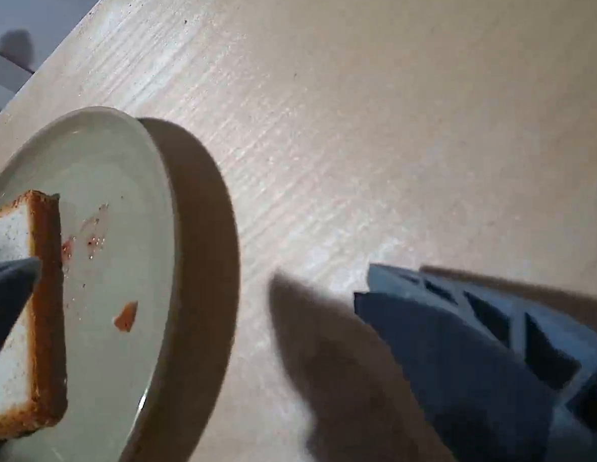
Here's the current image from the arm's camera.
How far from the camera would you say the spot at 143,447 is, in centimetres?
17.8 centimetres or so.
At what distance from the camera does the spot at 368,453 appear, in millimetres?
I'd estimate 139 millimetres.
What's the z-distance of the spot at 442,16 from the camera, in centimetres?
16.6 centimetres, roughly.
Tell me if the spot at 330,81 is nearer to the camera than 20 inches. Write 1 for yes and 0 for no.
1
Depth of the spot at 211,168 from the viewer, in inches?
Approximately 8.1 inches.
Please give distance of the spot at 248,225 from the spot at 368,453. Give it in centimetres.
Somewhere around 8.3 centimetres.
